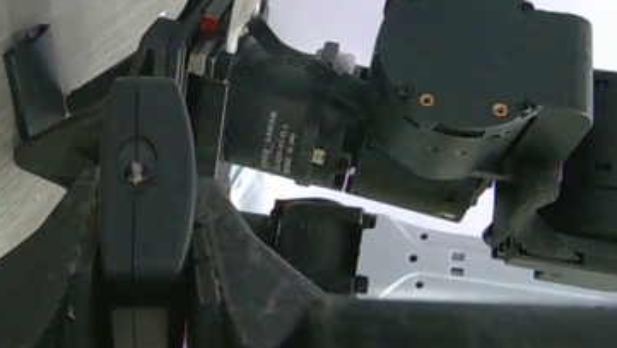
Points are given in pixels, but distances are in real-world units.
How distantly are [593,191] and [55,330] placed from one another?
0.266 metres

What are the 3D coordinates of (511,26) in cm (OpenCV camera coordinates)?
(6.4, -4.9, 25.3)

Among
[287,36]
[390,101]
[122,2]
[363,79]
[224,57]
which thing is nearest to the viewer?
[390,101]

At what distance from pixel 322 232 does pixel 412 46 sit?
0.326 m

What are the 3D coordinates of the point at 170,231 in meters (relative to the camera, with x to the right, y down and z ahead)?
(-0.019, 0.008, 0.099)

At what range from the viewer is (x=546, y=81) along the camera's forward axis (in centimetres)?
24.8

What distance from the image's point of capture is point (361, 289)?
549 millimetres

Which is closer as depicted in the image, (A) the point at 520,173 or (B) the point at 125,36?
(A) the point at 520,173

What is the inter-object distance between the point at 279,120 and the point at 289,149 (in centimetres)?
1.3

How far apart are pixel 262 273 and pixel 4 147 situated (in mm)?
280

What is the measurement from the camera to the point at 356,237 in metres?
0.557

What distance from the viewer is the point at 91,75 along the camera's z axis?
1.369 feet

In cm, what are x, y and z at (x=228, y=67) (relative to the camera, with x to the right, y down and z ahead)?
(-3.3, -4.3, 29.5)

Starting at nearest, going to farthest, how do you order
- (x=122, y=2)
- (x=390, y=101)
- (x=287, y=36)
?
1. (x=390, y=101)
2. (x=122, y=2)
3. (x=287, y=36)

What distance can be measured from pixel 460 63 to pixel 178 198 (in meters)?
0.165

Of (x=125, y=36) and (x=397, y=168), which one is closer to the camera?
(x=397, y=168)

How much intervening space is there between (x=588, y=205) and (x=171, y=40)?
0.168 m

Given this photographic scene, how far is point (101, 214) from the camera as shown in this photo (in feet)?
0.323

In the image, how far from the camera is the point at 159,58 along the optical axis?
11.00 inches

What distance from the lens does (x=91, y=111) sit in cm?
31.7

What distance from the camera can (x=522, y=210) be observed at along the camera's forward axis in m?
0.302

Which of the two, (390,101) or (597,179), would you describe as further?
(597,179)

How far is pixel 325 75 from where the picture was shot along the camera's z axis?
1.036 feet
